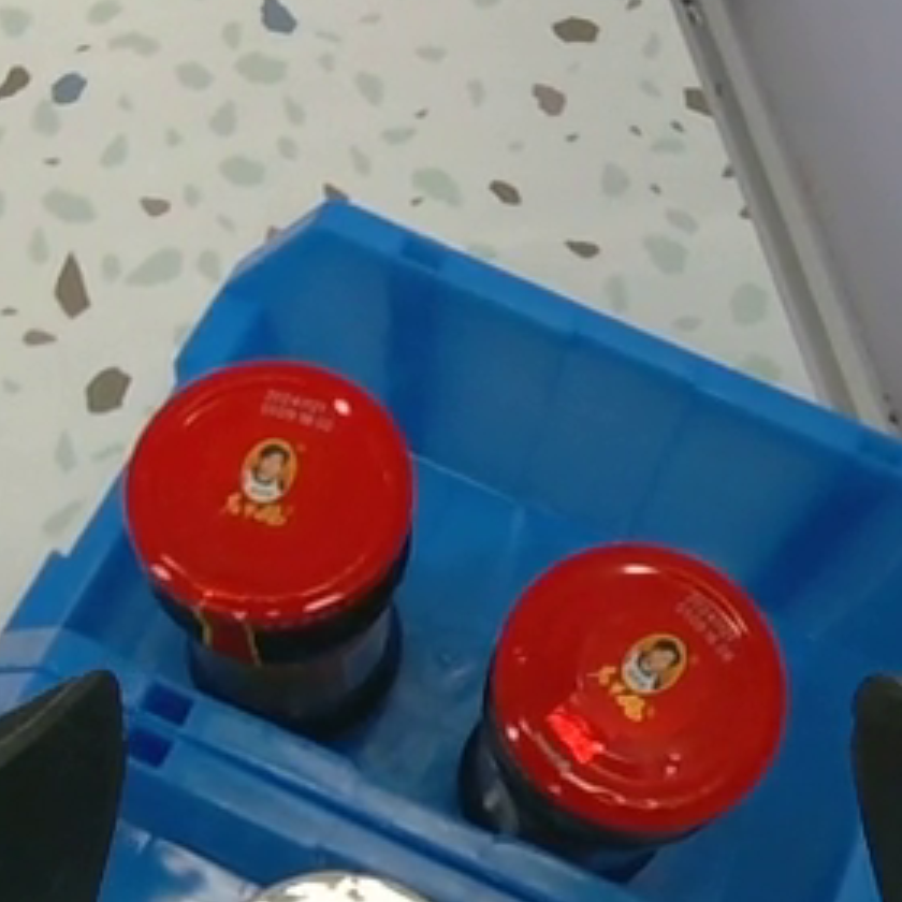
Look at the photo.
Query: gripper aperture needed for the red cap @ (639, 678) (cm)?
Result: 6.5 cm.
Query: I want to know how far the blue divided bin @ (568, 430) is from the camera. Measure in cm.
Result: 38.6 cm.
Query: camera to the red cap @ (639, 678) distance pls
Measure in cm.
Result: 27.9 cm.
